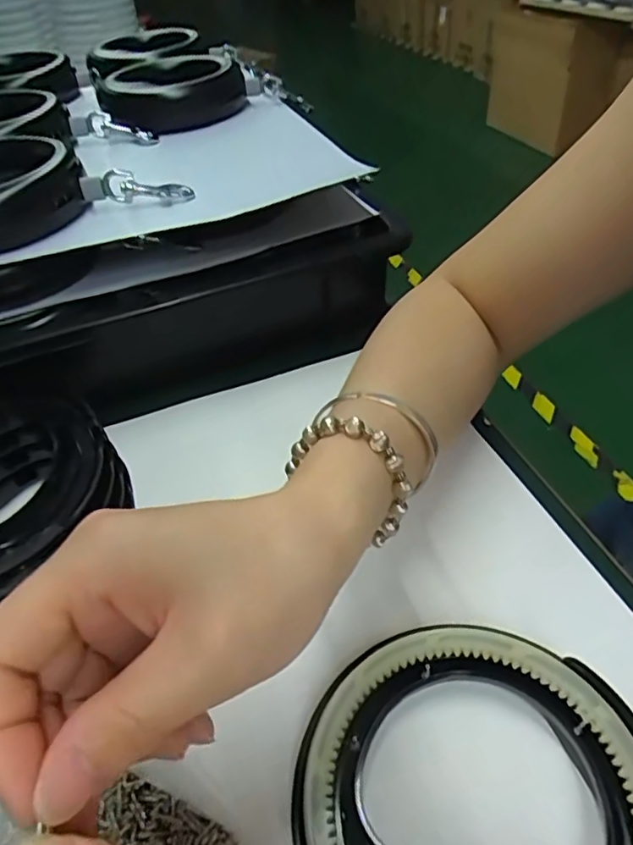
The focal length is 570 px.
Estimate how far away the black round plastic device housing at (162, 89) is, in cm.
52.5
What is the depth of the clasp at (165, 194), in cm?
38.3
